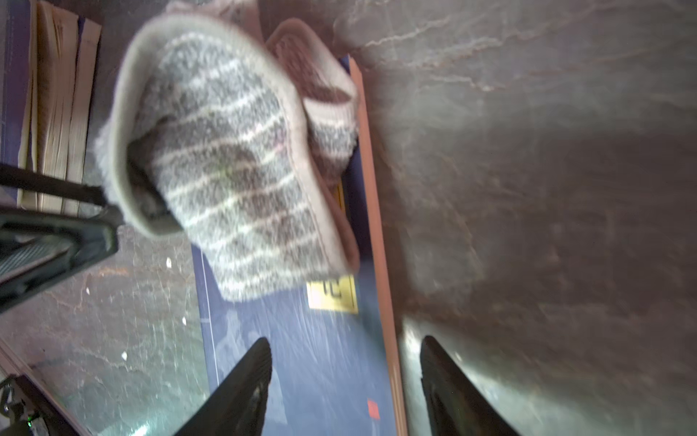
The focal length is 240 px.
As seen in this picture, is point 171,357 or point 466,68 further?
point 171,357

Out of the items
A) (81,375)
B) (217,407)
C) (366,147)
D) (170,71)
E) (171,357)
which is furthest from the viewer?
(81,375)

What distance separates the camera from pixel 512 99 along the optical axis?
0.098 m

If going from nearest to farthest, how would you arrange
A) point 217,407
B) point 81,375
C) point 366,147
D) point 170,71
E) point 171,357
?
1. point 217,407
2. point 170,71
3. point 366,147
4. point 171,357
5. point 81,375

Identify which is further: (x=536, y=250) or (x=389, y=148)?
(x=389, y=148)

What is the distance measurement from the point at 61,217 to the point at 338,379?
0.145 metres

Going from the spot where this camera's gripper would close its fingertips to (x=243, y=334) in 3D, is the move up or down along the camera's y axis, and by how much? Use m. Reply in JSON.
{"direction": "down", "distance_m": 0.019}

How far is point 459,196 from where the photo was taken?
0.353 ft

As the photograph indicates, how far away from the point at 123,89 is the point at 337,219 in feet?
0.275

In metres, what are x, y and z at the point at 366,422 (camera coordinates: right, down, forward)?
(0.011, 0.094, 0.118)

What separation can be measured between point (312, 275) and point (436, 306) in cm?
5.9

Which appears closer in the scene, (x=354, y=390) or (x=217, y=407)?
(x=217, y=407)

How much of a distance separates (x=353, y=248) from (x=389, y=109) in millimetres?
65

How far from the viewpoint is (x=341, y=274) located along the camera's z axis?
9.9cm

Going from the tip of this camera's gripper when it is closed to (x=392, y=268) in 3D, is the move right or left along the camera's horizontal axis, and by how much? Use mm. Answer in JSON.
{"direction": "right", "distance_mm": 24}

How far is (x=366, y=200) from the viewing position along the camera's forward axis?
0.358 ft

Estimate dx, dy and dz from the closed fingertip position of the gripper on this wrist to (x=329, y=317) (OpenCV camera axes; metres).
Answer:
(-0.008, -0.002, 0.028)

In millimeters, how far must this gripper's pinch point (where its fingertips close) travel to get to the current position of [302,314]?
43

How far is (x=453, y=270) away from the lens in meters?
0.110

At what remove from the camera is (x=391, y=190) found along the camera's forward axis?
0.120 meters

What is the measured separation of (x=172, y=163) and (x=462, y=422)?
0.125m

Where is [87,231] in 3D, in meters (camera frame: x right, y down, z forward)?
(-0.119, 0.008, 0.114)

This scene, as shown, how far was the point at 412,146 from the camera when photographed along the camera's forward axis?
0.115m

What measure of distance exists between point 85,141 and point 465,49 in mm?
329

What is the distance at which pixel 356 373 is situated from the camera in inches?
4.68

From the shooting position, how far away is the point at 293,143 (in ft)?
0.309

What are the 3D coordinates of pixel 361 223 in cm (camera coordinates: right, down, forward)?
(0.8, 0.4, 11.1)
